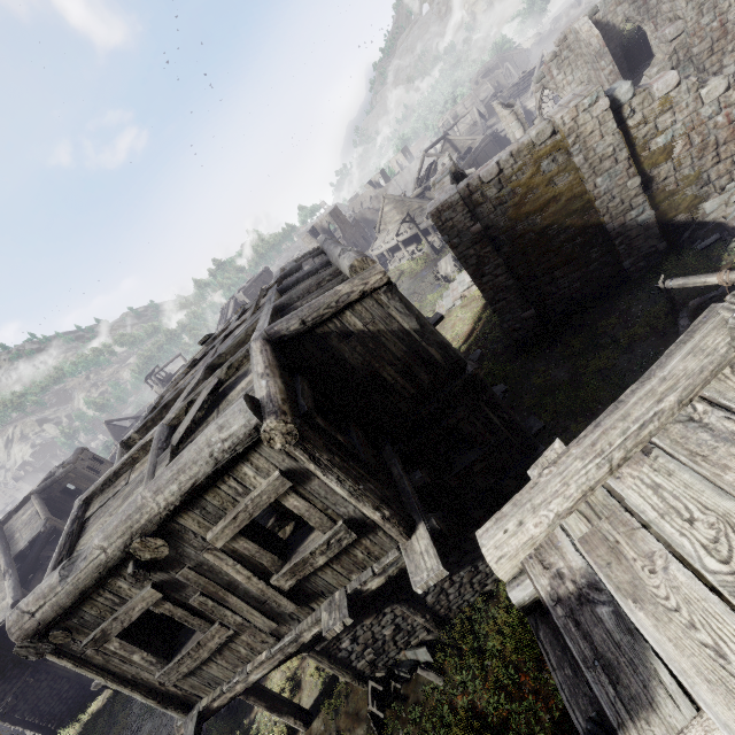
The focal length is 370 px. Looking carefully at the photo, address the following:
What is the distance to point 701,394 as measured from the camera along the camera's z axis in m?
2.42

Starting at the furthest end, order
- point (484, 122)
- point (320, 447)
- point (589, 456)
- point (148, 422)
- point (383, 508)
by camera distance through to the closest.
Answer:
point (484, 122) > point (148, 422) > point (383, 508) > point (320, 447) > point (589, 456)

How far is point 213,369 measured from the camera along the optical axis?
8.66 m

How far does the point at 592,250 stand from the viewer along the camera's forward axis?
540 inches

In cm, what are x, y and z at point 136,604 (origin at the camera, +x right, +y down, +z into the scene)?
(-306, 313, 486)

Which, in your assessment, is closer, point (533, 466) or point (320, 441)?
point (533, 466)

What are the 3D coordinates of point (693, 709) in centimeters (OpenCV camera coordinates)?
(148, 155, 167)

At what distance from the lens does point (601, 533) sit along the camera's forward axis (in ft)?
7.92

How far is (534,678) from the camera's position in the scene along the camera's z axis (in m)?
7.19

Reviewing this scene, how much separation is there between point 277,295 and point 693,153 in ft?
44.6

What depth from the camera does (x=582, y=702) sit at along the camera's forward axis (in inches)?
86.0

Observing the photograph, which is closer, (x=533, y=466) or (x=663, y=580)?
(x=663, y=580)

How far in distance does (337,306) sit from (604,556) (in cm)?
501

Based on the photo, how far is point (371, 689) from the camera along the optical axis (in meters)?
9.02

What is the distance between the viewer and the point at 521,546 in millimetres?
2752

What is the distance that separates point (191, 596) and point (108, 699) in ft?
75.2

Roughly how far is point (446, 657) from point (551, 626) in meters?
7.99

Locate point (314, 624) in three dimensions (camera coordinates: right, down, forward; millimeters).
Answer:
(-793, 3811, 5457)

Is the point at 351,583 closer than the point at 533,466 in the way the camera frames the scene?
No

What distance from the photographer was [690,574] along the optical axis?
1.89 m

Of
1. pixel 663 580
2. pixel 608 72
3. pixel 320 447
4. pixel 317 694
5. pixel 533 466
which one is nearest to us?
pixel 663 580

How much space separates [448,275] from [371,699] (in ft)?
85.2

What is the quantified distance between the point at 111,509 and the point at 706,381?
7412mm
